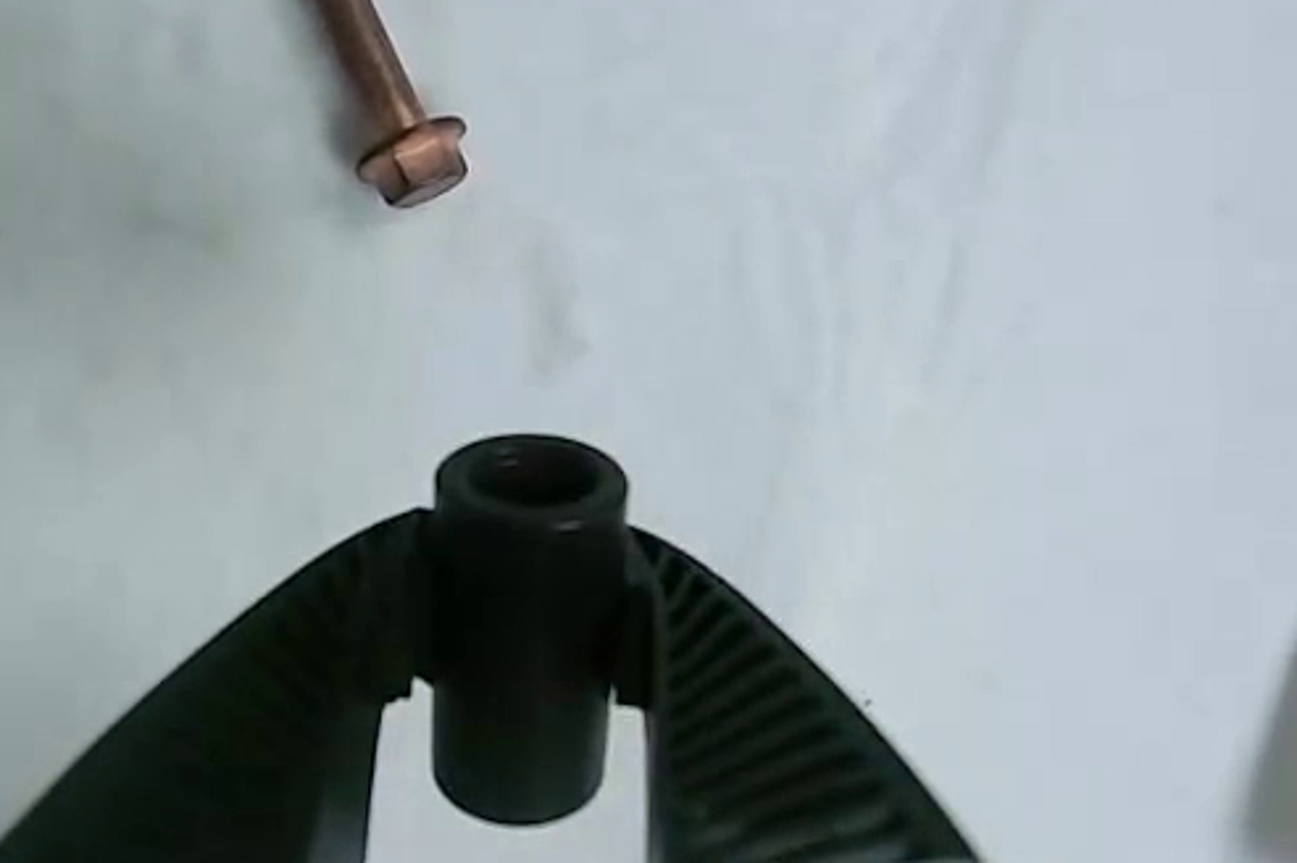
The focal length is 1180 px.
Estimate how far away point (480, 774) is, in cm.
12.9
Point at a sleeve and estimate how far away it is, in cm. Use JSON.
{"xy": [532, 677], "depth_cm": 12.3}
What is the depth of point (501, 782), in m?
0.128
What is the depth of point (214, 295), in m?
0.205
